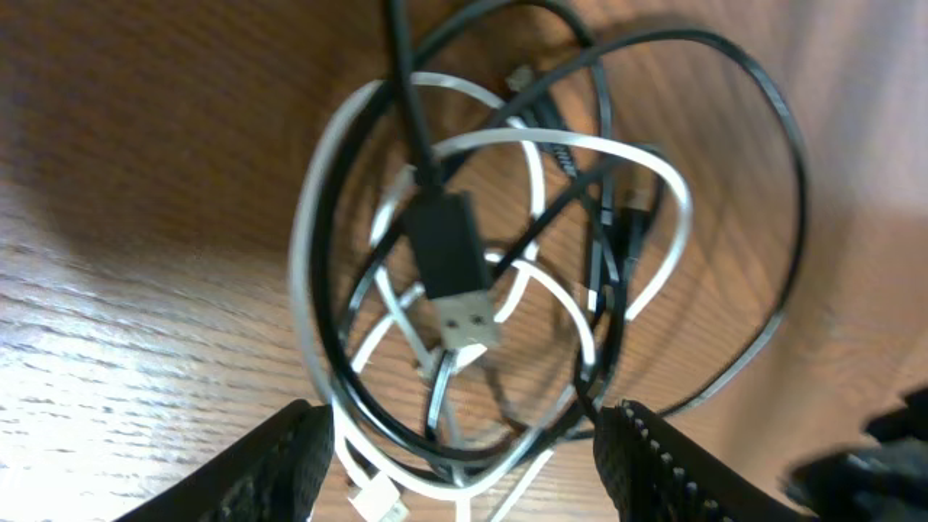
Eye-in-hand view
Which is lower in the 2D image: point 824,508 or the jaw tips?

point 824,508

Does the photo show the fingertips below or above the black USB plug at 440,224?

below

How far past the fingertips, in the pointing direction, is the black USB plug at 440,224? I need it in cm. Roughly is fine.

2 cm

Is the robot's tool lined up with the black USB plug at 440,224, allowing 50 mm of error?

yes

